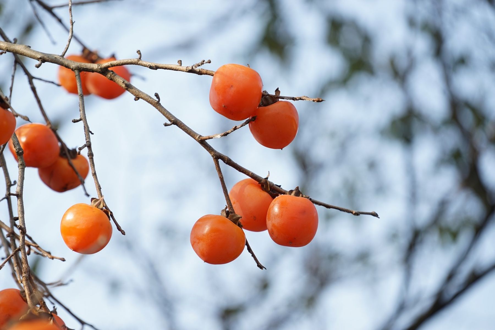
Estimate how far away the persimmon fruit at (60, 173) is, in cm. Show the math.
Edges: (45, 185), (87, 160)
Actual size ≈ 5.8 cm
Size in pixels = sqrt((87 - 45)^2 + (185 - 160)^2) = 49 px
Focal length ≈ 2310 px
Depth = focal length * actual size / size in pixels = 2310 * 5.8 / 49 = 273.4 cm
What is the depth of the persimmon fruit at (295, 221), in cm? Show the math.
Edges: (292, 195), (292, 247)
Actual size ≈ 5.6 cm
Size in pixels = 247 - 195 = 52 px
Depth = focal length * actual size / size in pixels = 2310 * 5.6 / 52 = 248.8 cm
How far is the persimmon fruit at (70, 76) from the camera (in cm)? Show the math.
Edges: (75, 54), (75, 94)
Actual size ≈ 4.9 cm
Size in pixels = 94 - 54 = 40 px
Depth = focal length * actual size / size in pixels = 2310 * 4.9 / 40 = 283.0 cm
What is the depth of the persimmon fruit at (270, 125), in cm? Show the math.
Edges: (248, 124), (298, 124)
Actual size ≈ 5.5 cm
Size in pixels = 298 - 248 = 50 px
Depth = focal length * actual size / size in pixels = 2310 * 5.5 / 50 = 254.1 cm
